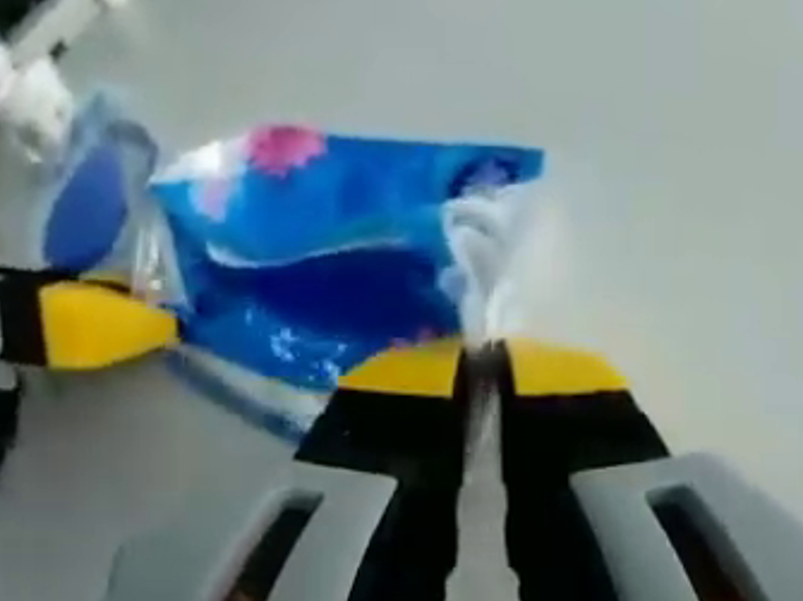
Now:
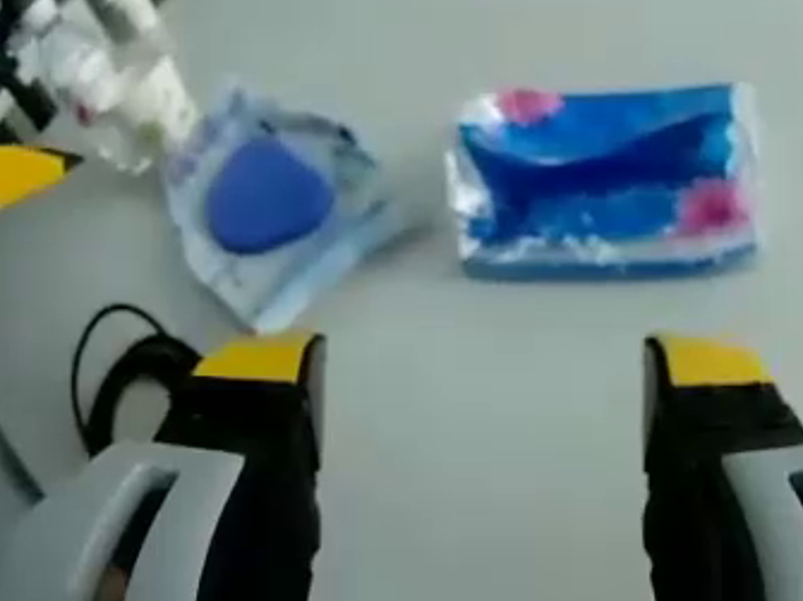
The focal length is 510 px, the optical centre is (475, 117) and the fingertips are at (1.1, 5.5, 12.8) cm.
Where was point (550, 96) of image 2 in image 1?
[313, 137]
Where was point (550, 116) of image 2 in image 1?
[298, 170]
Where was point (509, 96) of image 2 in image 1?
[263, 136]
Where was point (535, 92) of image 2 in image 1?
[299, 129]
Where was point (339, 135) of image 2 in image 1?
[150, 154]
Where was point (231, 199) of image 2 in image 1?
[68, 211]
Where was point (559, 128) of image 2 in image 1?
[298, 193]
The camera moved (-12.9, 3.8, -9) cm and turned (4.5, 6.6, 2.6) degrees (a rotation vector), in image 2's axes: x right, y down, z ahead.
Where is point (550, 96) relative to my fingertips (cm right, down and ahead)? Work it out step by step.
Match in image 1: (313, 137)
Lens distortion: small
Corrected for the turn = (313, 137) rotated by (-4.5, -6.6, -2.6) degrees = (246, 188)
Disparity in x = 246 - 550 = -304 px
Pixels from centre = 246 - 475 = -229 px
Depth = (focal length * move right - pixels from centre * move ahead) / disparity = (510 * (-12.9) - (-229) * (-9)) / (-304) = (-6579 - 2061) / (-304) = -8640 / (-304) = 28.4 cm
Right of the camera = (x - centre x) * depth / focal length = (550 - 475) * 28.4 / 510 = 4.2 cm
Down from the camera = (y - centre y) * depth / focal length = (96 - 117) * 28.4 / 510 = -1.2 cm
Offset = (right, down, depth) - fingertips = (4.2, -1.2, 28.4) - (1.1, 5.5, 12.8) = (3.1, -6.7, 15.6) cm
Between the fingers? no
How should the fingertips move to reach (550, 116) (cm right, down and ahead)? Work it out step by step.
Match in image 1: (298, 170)
Lens distortion: small
Corrected for the turn = (298, 170) rotated by (-4.5, -6.6, -2.6) degrees = (230, 224)
Disparity in x = 230 - 550 = -320 px
Pixels from centre = 230 - 475 = -245 px
Depth = (focal length * move right - pixels from centre * move ahead) / disparity = (510 * (-12.9) - (-245) * (-9)) / (-320) = (-6579 - 2205) / (-320) = -8784 / (-320) = 27.4 cm
Right of the camera = (x - centre x) * depth / focal length = (550 - 475) * 27.4 / 510 = 4.0 cm
Down from the camera = (y - centre y) * depth / focal length = (116 - 117) * 27.4 / 510 = -0.1 cm
Offset = (right, down, depth) - fingertips = (4.0, -0.1, 27.4) - (1.1, 5.5, 12.8) = (2.9, -5.6, 14.6) cm
Between the fingers? no
